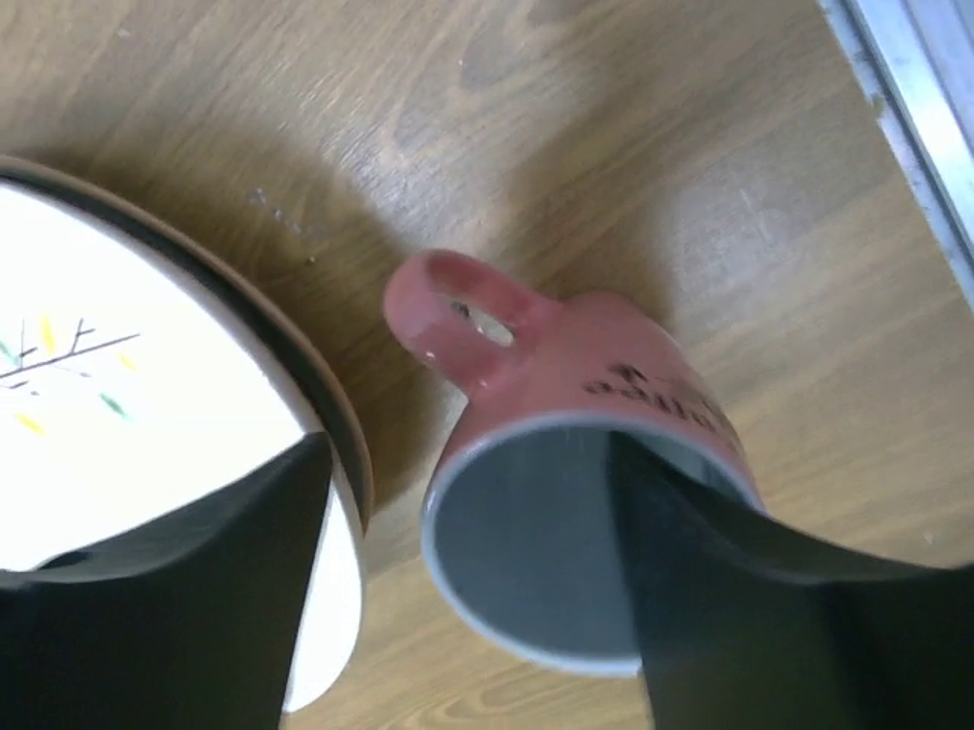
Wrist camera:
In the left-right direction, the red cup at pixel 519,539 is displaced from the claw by 13 mm to the right.
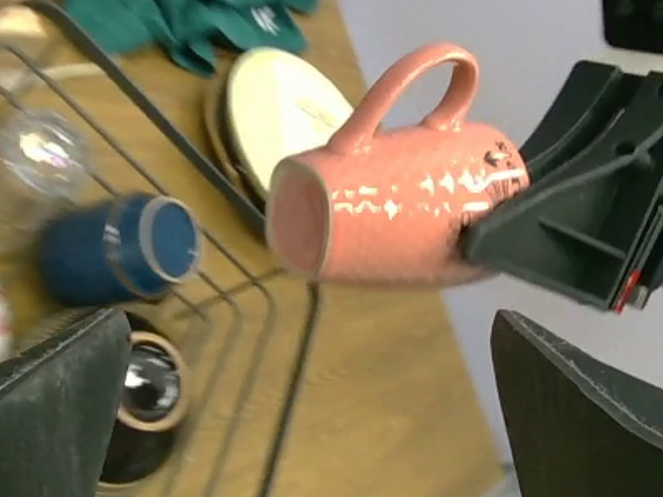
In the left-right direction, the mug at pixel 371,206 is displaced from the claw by 18 mm to the right.
